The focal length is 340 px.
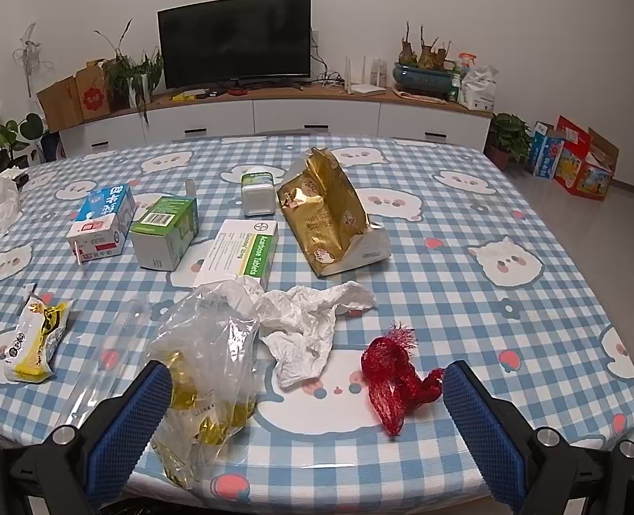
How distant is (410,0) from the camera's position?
1.230m

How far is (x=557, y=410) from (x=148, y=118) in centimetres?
175.2

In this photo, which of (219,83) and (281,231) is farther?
(219,83)

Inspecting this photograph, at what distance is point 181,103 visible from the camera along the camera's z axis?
135.2 cm

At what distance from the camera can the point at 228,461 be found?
19.3 cm

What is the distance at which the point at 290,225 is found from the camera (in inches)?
15.43

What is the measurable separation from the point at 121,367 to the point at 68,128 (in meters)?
1.751

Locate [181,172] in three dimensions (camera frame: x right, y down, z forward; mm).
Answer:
(-224, -142, 512)

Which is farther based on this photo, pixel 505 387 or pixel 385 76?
pixel 385 76

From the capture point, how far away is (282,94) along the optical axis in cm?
138.6

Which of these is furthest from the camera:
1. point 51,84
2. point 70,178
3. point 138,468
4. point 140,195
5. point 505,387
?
point 51,84

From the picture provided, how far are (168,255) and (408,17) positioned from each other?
163.6 cm

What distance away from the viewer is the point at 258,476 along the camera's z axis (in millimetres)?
186

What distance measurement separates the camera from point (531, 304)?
1.008 ft

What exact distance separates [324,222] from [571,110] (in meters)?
2.209

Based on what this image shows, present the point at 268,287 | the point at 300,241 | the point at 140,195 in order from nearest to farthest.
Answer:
the point at 268,287 < the point at 300,241 < the point at 140,195

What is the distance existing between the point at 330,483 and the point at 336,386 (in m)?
0.077

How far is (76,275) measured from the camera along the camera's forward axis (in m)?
0.325

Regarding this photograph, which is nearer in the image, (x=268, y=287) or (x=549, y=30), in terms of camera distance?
(x=268, y=287)

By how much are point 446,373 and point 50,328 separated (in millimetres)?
339

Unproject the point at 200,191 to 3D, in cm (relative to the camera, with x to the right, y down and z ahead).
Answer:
(-16.9, -9.6, 46.2)

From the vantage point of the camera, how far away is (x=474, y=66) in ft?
4.558

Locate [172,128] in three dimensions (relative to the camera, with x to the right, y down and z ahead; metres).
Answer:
(-0.690, -0.629, 1.434)
